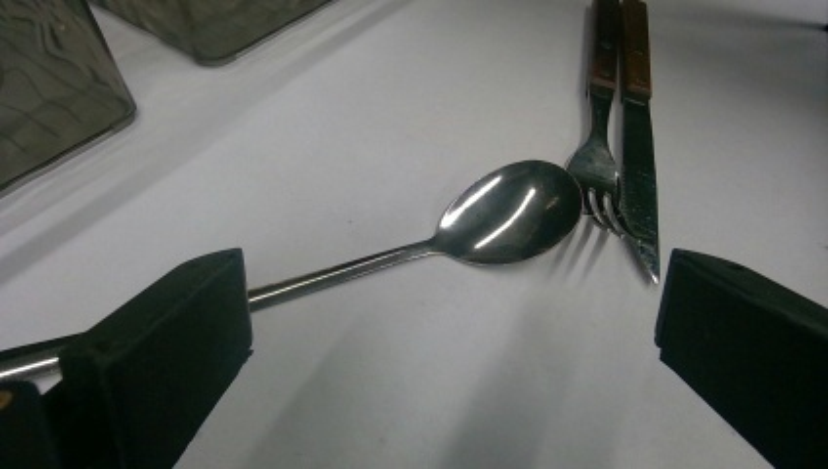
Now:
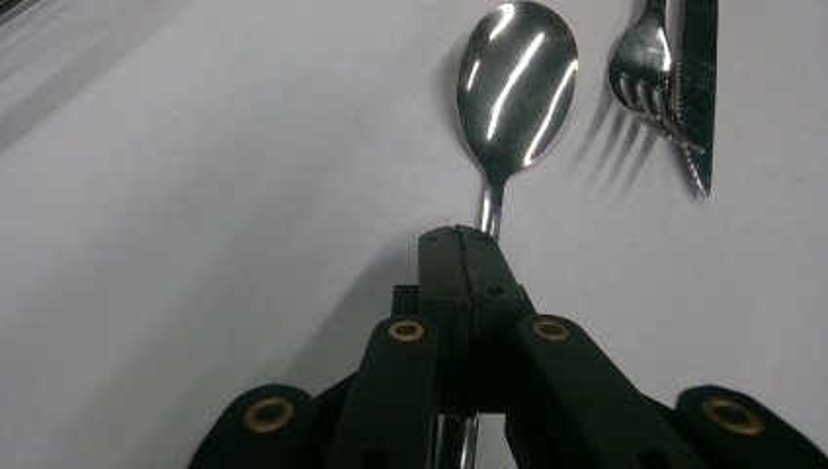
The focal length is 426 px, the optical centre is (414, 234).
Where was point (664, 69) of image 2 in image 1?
[612, 179]
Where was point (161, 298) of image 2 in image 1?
hidden
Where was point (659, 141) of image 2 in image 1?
[611, 238]
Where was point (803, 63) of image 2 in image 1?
[733, 176]
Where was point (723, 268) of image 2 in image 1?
hidden
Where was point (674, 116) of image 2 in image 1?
[621, 215]
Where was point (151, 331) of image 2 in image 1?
hidden
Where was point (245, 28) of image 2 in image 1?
[263, 150]
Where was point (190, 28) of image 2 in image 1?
[220, 150]
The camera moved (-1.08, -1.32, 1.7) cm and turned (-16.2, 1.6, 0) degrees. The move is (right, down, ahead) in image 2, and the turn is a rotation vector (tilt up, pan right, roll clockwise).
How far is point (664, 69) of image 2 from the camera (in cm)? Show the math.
Same point in image 1: (612, 179)
Lens distortion: small
Corrected for the turn = (612, 179) rotated by (16.2, -1.6, 0) degrees = (613, 50)
Disparity in x = 613 − 664 = -51 px
Pixels from centre = 613 − 414 = 199 px
Depth = (focal length × move right − pixels from centre × move ahead) ÷ disparity = (426 × (-1.08) − 199 × 1.7) ÷ (-51) = (-460.08 − 338.3) ÷ (-51) = -798.38 ÷ (-51) = 15.7 cm
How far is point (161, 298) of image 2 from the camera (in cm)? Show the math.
Same point in image 1: hidden, so can't triangulate
Depth ≈ 10.3 cm
